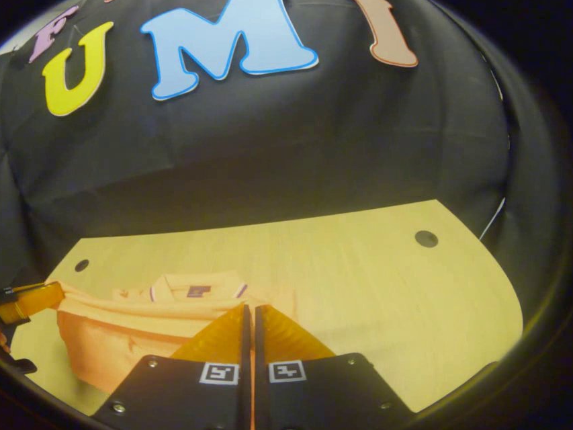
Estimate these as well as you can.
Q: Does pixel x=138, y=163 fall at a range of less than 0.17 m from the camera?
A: No.
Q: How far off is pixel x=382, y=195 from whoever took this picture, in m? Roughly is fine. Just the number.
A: 0.50
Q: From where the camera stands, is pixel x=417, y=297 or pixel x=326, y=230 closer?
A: pixel x=417, y=297
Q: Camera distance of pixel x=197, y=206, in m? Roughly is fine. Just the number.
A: 0.46
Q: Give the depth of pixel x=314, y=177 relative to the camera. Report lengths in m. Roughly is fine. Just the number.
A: 0.46
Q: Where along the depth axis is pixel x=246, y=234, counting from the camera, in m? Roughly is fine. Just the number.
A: 0.45
